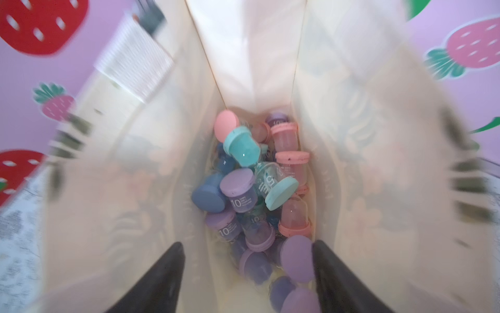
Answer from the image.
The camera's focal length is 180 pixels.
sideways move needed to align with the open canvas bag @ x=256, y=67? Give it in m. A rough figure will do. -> Right: 0.01 m
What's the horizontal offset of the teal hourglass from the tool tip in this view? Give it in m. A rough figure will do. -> Left: 0.01 m
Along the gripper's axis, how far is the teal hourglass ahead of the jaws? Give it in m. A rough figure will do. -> Approx. 0.14 m
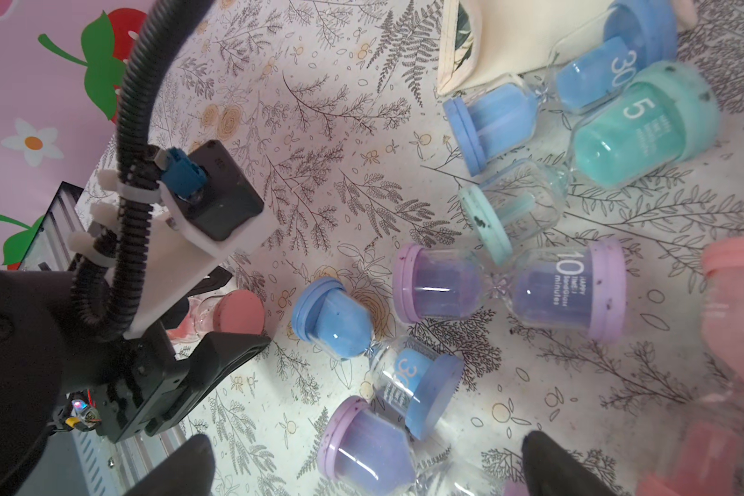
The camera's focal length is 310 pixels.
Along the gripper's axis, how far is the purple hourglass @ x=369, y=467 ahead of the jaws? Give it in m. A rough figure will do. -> Approx. 0.04 m
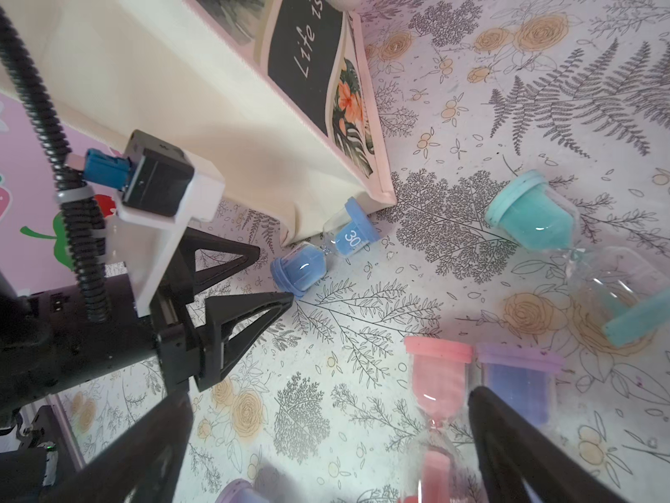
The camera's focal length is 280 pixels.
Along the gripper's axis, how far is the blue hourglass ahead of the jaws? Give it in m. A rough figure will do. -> Approx. 0.17 m
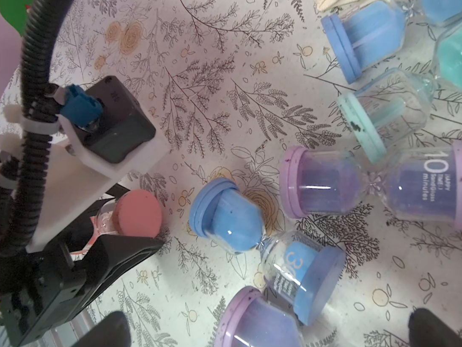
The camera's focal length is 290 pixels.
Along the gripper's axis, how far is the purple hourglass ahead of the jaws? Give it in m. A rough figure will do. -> Approx. 0.04 m
